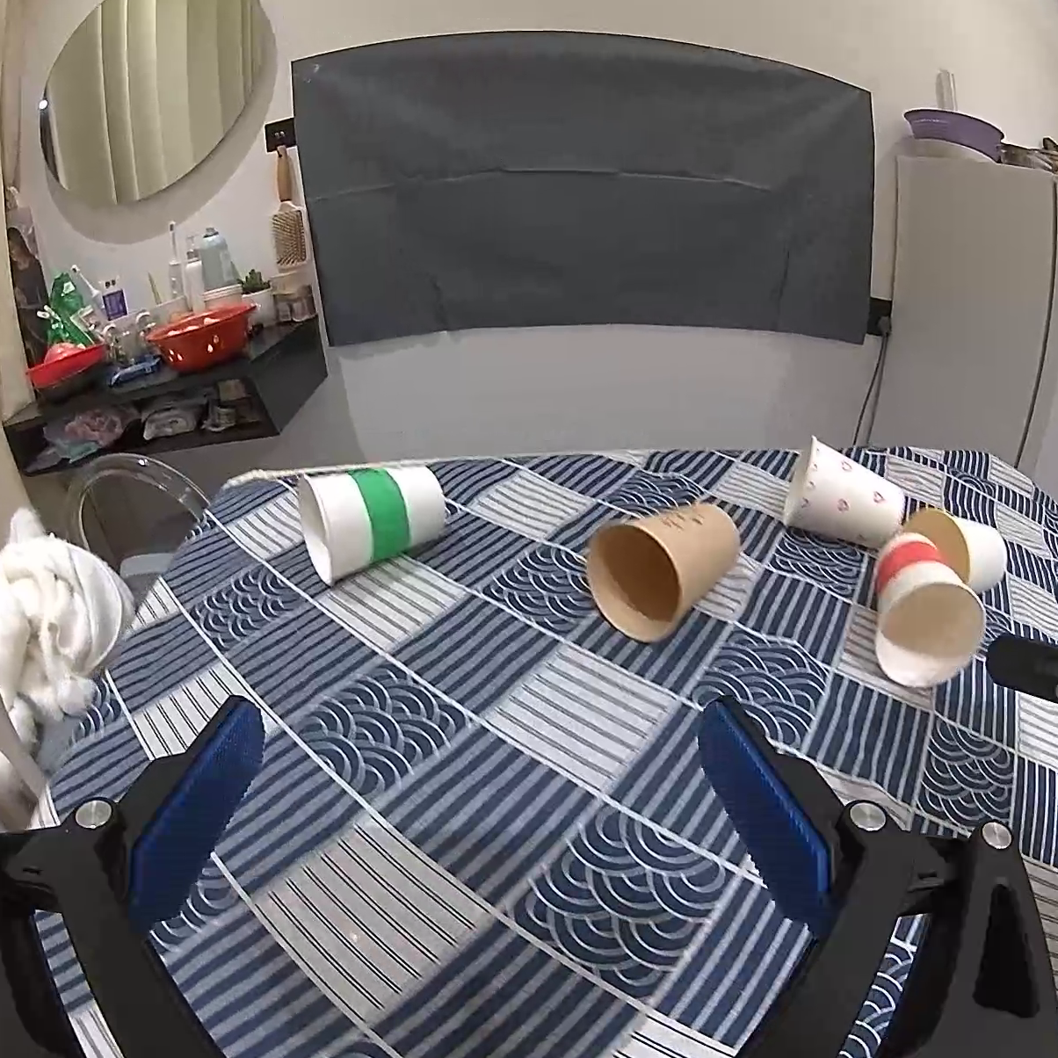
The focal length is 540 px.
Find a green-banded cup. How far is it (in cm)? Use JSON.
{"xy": [370, 522], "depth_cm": 34.3}
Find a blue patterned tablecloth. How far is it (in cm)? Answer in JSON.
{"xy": [445, 822], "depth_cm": 21.9}
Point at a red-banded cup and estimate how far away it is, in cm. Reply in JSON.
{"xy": [923, 613], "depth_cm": 23.5}
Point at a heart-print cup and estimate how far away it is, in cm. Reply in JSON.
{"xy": [845, 503], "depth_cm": 33.3}
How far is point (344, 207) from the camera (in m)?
0.829
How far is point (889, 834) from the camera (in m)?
0.055
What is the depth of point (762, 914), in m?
0.163
